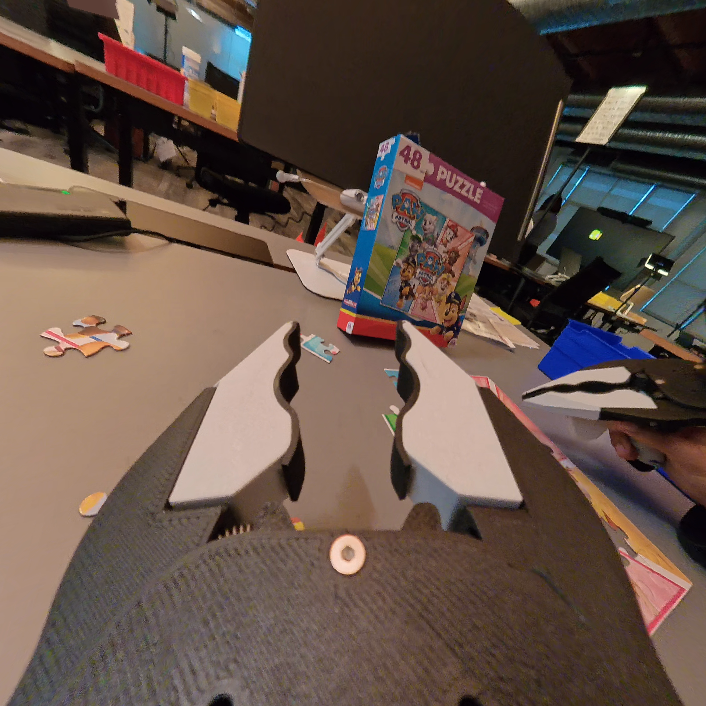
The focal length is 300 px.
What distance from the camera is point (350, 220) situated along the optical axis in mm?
403

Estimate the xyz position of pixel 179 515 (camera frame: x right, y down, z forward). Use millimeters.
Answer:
(-35, 33, 60)

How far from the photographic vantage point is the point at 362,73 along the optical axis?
1.076ft

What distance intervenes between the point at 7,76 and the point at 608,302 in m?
4.978

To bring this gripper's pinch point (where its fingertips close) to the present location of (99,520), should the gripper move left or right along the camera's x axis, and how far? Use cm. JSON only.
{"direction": "left", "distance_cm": 5.0}

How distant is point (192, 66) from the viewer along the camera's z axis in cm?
152.5

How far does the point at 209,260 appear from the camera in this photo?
1.248 ft

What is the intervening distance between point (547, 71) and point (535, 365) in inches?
18.37

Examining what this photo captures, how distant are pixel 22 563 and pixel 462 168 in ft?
1.761

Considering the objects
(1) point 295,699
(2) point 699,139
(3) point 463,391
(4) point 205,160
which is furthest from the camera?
(2) point 699,139

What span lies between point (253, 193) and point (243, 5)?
474.7cm

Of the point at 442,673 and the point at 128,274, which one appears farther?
the point at 128,274

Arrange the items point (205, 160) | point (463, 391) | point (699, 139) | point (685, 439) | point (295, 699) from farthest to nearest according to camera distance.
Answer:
point (699, 139), point (205, 160), point (685, 439), point (463, 391), point (295, 699)

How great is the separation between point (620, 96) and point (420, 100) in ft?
8.909

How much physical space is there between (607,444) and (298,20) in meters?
0.628

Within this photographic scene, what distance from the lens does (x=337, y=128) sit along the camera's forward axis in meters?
0.330

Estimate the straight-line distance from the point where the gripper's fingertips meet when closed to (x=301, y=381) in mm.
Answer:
129

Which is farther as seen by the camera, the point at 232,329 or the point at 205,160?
the point at 205,160

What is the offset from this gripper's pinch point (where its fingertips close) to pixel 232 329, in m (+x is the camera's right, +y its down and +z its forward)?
(-0.116, -0.008, 0.133)

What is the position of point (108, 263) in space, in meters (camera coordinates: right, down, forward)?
(-0.240, -0.088, 0.290)

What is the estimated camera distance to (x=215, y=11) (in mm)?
4076

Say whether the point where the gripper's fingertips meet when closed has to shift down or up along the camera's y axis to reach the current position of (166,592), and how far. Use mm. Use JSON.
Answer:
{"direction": "down", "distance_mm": 51}

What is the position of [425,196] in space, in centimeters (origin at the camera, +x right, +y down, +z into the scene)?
(8.2, -17.7, 33.4)

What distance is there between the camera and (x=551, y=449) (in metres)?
0.344

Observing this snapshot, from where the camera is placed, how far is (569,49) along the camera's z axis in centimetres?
374.9

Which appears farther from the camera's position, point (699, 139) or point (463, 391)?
point (699, 139)

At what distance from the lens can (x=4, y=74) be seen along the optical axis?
1.048m
